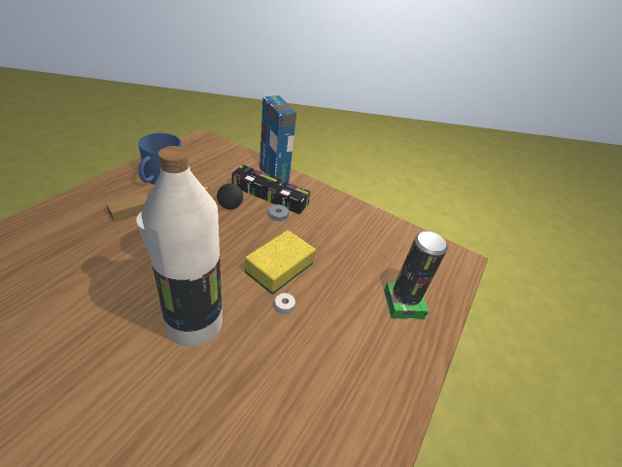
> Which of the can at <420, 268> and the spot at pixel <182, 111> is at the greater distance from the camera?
The spot at pixel <182, 111>.
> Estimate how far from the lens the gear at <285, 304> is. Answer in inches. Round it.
25 in.
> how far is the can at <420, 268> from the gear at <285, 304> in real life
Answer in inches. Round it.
9 in.
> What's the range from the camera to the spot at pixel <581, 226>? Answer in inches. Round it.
90 in.
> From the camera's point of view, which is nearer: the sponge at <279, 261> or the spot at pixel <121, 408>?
The spot at pixel <121, 408>.
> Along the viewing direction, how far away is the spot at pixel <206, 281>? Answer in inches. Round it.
20 in.
